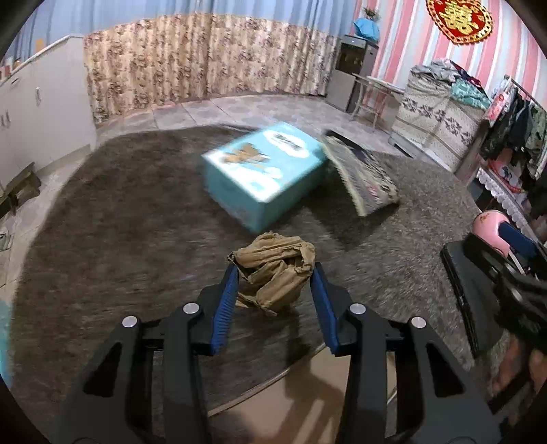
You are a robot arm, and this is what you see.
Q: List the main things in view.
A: Black gripper fingers, crumpled brown wad, teal box, dark packet, patterned curtains, hanging clothes
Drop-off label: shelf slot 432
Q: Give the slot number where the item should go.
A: Slot 432
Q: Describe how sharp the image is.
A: The crumpled item in the gripper is fairly sharp, while the teal box and the dark surface look motion-blurred.
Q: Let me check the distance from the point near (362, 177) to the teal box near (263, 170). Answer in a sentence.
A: I'd say 3.7 inches.
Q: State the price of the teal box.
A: Can't tell from the photo.
